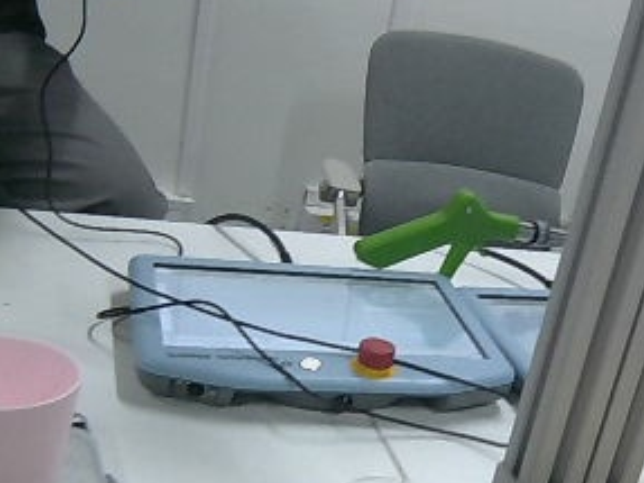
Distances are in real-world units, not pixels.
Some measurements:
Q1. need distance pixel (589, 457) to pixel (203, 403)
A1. 0.411m

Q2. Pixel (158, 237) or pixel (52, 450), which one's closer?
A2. Pixel (52, 450)

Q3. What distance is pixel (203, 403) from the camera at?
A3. 0.825m

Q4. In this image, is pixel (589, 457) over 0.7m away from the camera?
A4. Nope

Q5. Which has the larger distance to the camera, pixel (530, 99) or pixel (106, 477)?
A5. Pixel (530, 99)

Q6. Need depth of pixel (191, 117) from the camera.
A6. 2.353m

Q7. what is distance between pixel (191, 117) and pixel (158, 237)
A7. 1.245m

